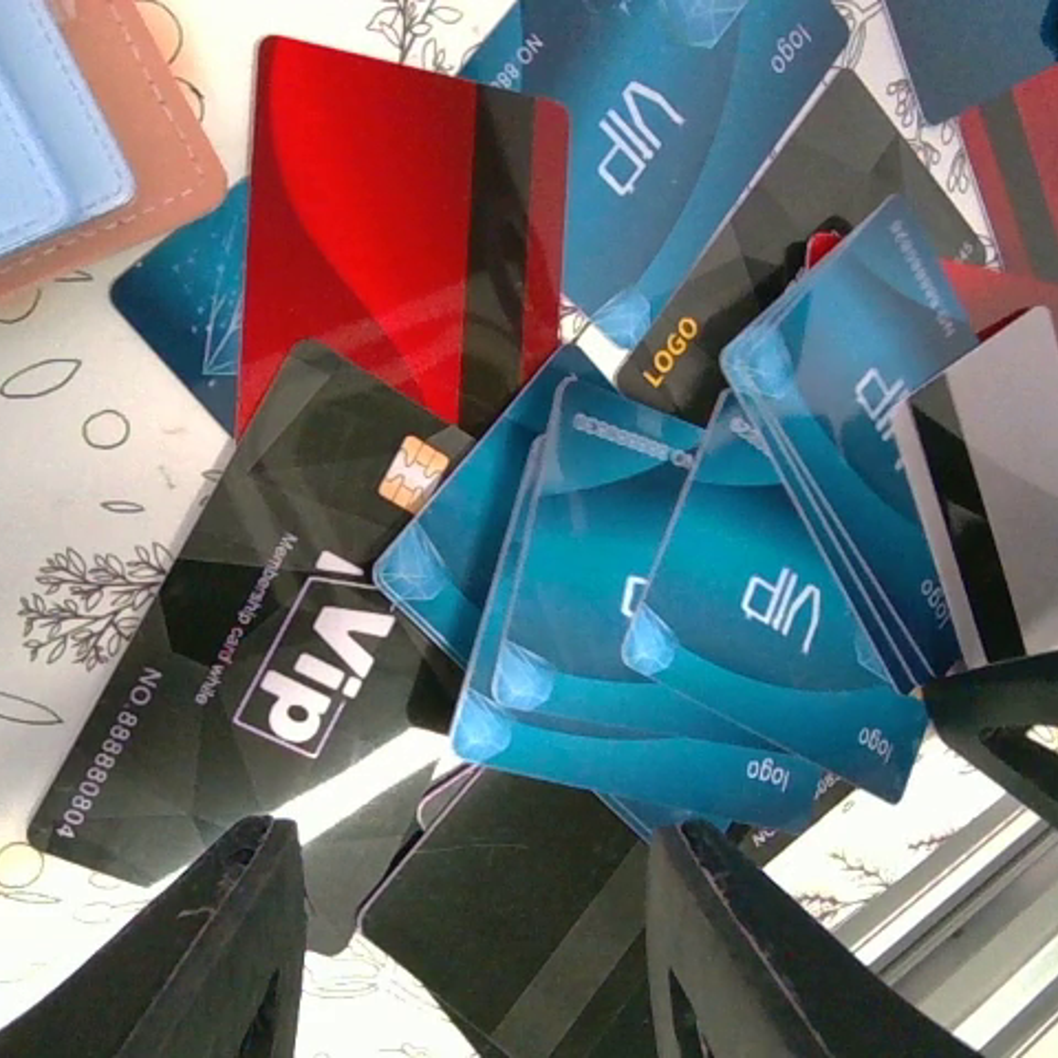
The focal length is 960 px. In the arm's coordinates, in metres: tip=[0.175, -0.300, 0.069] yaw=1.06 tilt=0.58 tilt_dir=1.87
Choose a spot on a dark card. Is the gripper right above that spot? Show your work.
Dark card: pixel (845, 164)
Where the gripper would land: (322, 736)
Offset right in the image ~ 0.108 m
Offset up in the image ~ 0.103 m
Image right, in the arm's axes = (cos(yaw), sin(yaw)) = (cos(1.06), sin(1.06)) = (0.489, 0.872)
Image up, in the arm's axes = (-sin(yaw), cos(yaw)) = (-0.872, 0.489)
Move = offset right * image right + offset up * image up = 0.108 * (0.489, 0.872) + 0.103 * (-0.872, 0.489) = (-0.037, 0.145) m
New position = tip + move = (0.175, -0.300) + (-0.037, 0.145) = (0.138, -0.155) m
Length of the move = sqrt((-0.037)**2 + 0.145**2) = 0.150 m
Lined up (within 0.02 m)? 0.150 >= 0.02, so no
